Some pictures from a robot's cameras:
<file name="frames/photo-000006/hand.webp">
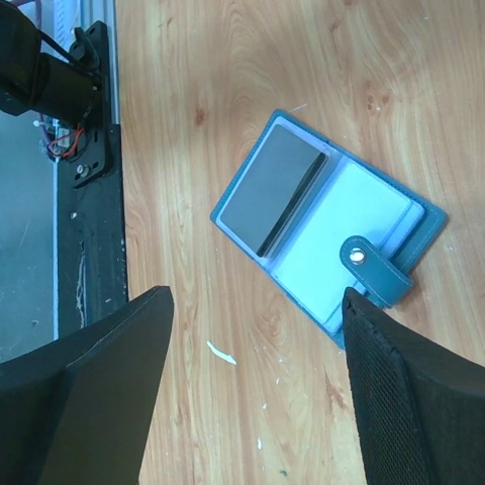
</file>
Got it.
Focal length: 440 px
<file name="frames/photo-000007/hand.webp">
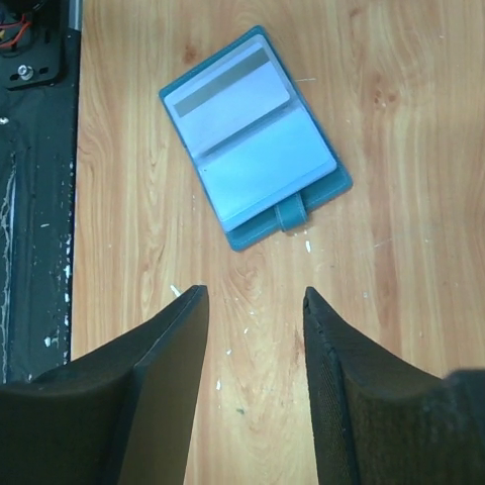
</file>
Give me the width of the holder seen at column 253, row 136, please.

99 millimeters

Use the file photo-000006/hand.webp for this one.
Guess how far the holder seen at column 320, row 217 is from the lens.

291 millimeters

